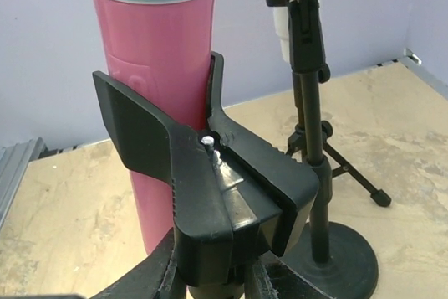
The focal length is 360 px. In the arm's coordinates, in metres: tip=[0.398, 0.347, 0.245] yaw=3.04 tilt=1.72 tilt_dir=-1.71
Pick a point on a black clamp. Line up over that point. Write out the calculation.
Black clamp: pixel (243, 188)
Spot straight below the gripper: (215, 256)
Offset right in the image ≈ 0.018 m
Offset up in the image ≈ -0.013 m (measured parallel to the ground, though from here the point appears above the landing spot)
Image right, in the arm's axes = (cos(yaw), sin(yaw)) = (cos(3.04), sin(3.04)) = (-0.995, 0.101)
Image up, in the arm's axes = (-sin(yaw), cos(yaw)) = (-0.101, -0.995)
Move = offset right · image right + offset up · image up = 0.018 · (-0.995, 0.101) + (-0.013) · (-0.101, -0.995) = (-0.017, 0.015) m
Target = tip + move = (0.398, 0.347) + (-0.017, 0.015) = (0.381, 0.362) m
Length of the move = √((-0.017)² + 0.015²) = 0.023 m
Already lined up (within 0.02 m)? 0.023 ≥ 0.02, so no
